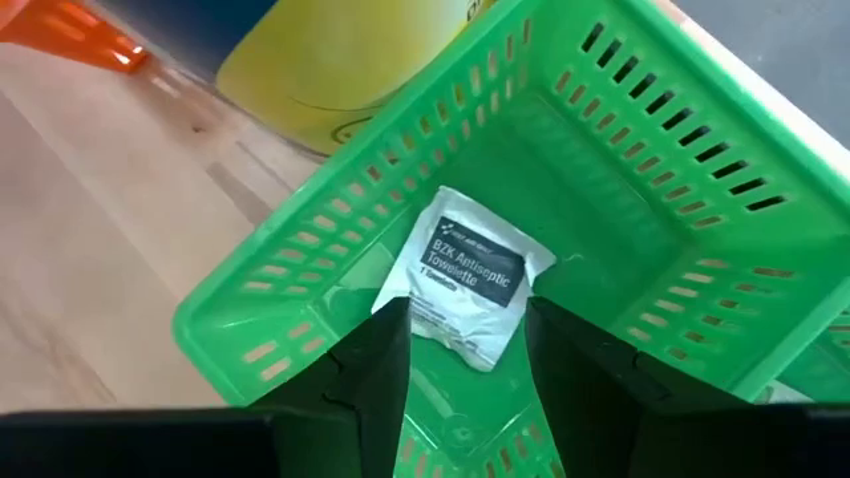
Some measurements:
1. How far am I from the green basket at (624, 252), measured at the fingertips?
82mm
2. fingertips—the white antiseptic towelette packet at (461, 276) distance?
51mm
